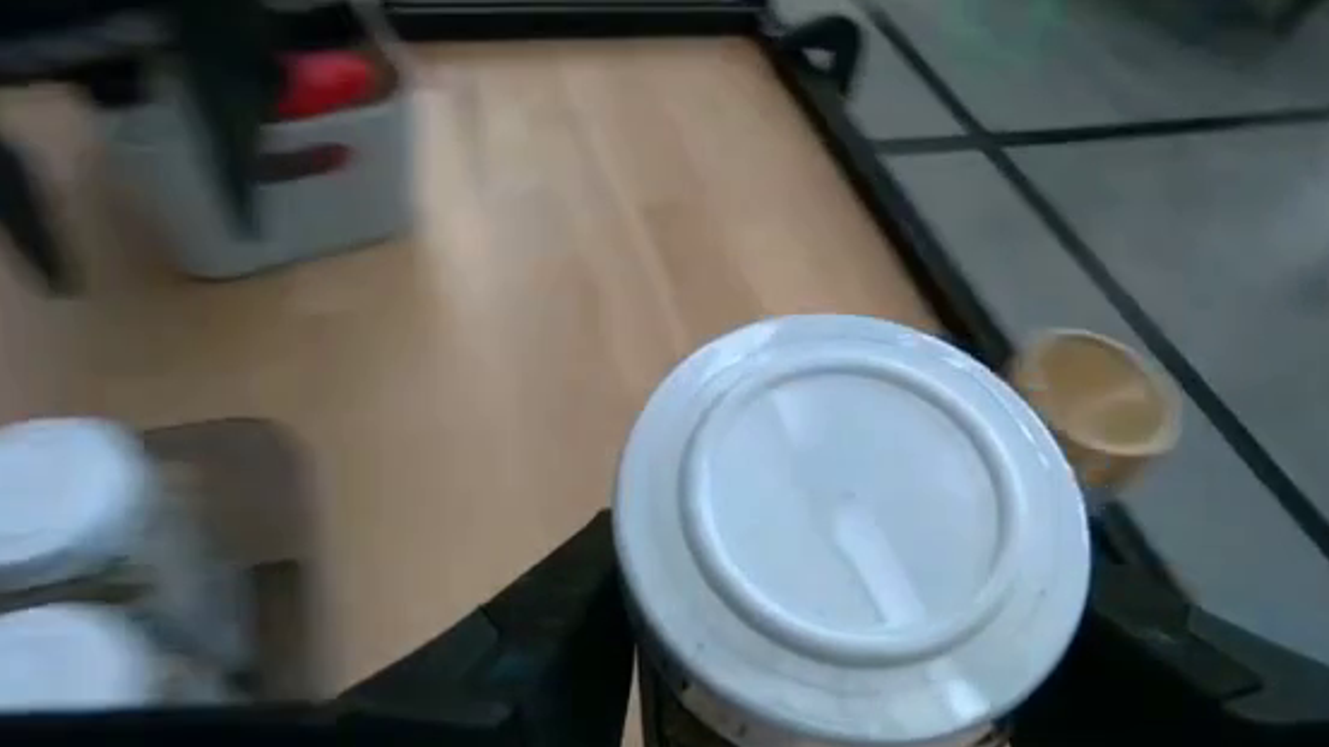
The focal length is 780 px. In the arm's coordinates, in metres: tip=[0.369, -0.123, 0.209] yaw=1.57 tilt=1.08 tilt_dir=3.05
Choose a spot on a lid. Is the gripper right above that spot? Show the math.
Lid: at (851, 532)
Where the gripper would land: (791, 551)
Error right in the picture ~ -0.005 m (measured parallel to the ground, though from here the point appears right of the landing spot)
Error up in the picture ~ -0.020 m (measured parallel to the ground, though from here the point appears above the landing spot)
Picture right, in the arm's axes = (cos(yaw), sin(yaw)) = (cos(1.57), sin(1.57)) = (0.001, 1.000)
Picture up, in the arm's axes = (-sin(yaw), cos(yaw)) = (-1.000, 0.001)
Move = error right * picture right + error up * picture up = -0.005 * (0.001, 1.000) + (-0.020) * (-1.000, 0.001) = (0.020, -0.005) m
Target = tip + move = (0.369, -0.123) + (0.020, -0.005) = (0.389, -0.128) m
Distance to move = sqrt(0.020**2 + (-0.005)**2) = 0.021 m
Lined up (within 0.02 m)? 0.021 >= 0.02, so no
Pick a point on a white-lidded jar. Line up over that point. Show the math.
White-lidded jar: at (78, 529)
Where the gripper would land: (791, 551)
Error right in the picture ~ -0.155 m
Error up in the picture ~ 0.046 m
Picture right, in the arm's axes = (cos(yaw), sin(yaw)) = (cos(1.57), sin(1.57)) = (0.001, 1.000)
Picture up, in the arm's axes = (-sin(yaw), cos(yaw)) = (-1.000, 0.001)
Move = error right * picture right + error up * picture up = -0.155 * (0.001, 1.000) + 0.046 * (-1.000, 0.001) = (-0.046, -0.155) m
Target = tip + move = (0.369, -0.123) + (-0.046, -0.155) = (0.323, -0.278) m
Distance to move = sqrt((-0.046)**2 + (-0.155)**2) = 0.162 m
Lined up before moving (within 0.02 m)? 0.162 >= 0.02, so no
